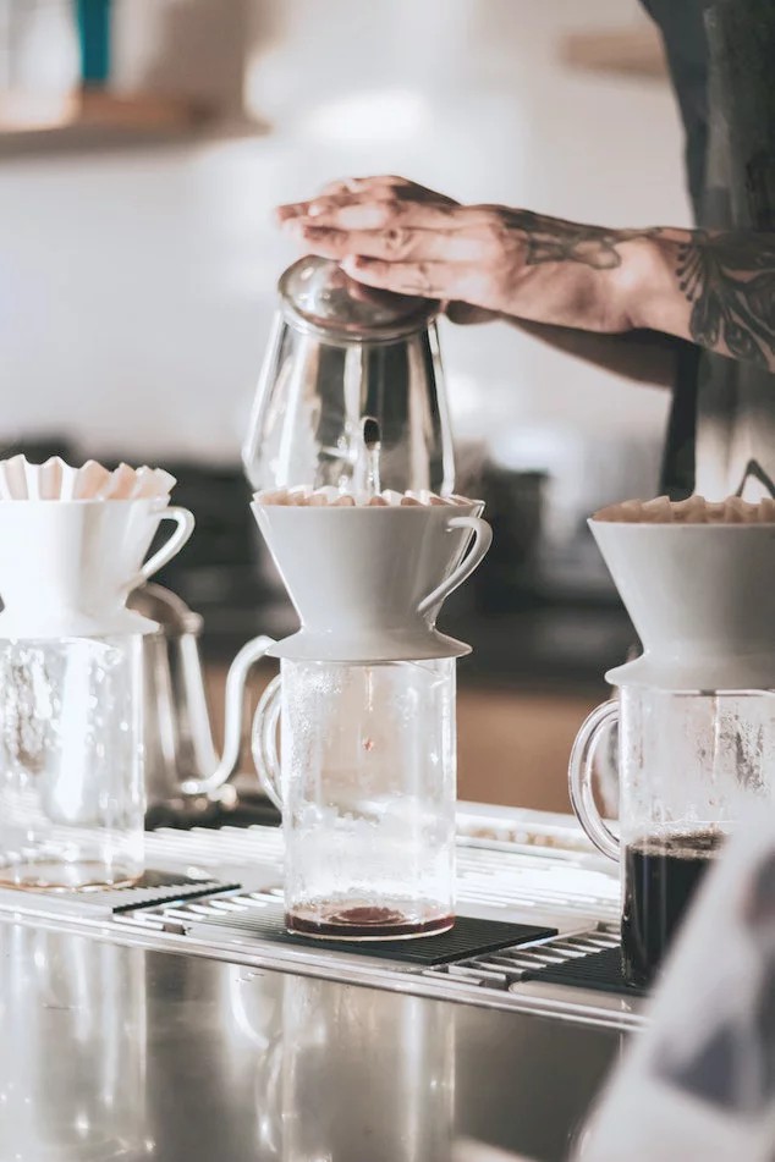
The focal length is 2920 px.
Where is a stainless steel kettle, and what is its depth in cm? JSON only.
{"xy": [348, 385], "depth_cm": 183.3}
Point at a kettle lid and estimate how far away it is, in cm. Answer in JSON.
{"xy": [348, 304], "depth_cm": 182.9}
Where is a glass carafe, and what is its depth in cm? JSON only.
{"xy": [363, 794], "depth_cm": 140.5}
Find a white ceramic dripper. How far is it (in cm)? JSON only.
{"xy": [372, 577], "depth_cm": 137.2}
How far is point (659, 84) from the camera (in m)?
1.773
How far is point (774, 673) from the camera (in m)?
1.293
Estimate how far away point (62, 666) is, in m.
1.517
